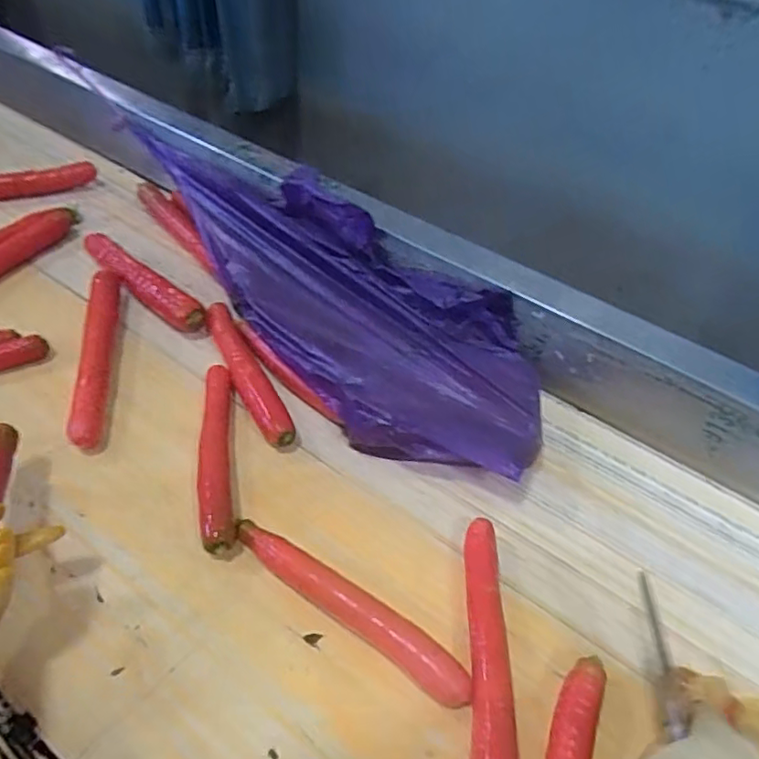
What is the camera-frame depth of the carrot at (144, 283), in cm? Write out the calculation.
Edge pixels: (84, 241), (204, 326)
Actual size parallel to the image plane ≈ 20.3 cm
Size in the image = sqrt((204 - 84)^2 + (326 - 241)^2) = 147 px
Focal length ≈ 600 px
Distance from the camera = focal length * actual size / size in the image = 600 * 20.3 / 147 = 82.9 cm
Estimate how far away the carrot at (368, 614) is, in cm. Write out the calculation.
Edge pixels: (241, 520), (471, 701)
Actual size parallel to the image plane ≈ 26.3 cm
Size in the image = sqrt((471 - 241)^2 + (701 - 520)^2) = 293 px
Distance from the camera = focal length * actual size / size in the image = 600 * 26.3 / 293 = 53.9 cm
